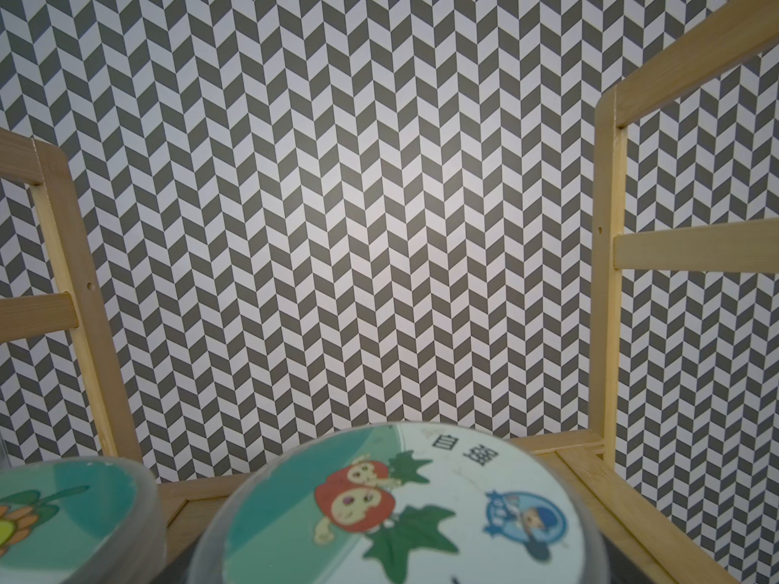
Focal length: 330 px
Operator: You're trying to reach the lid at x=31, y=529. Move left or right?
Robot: Left, judging by the image.
